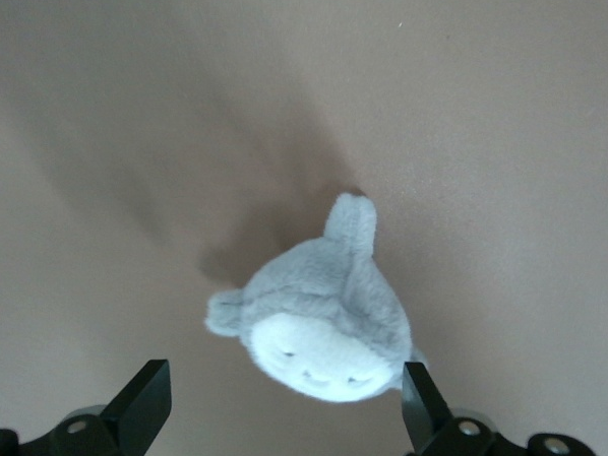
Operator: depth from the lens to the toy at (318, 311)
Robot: 0.168 m
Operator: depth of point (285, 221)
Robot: 0.226 m
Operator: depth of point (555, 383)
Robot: 0.263 m
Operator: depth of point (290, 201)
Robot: 0.222 m
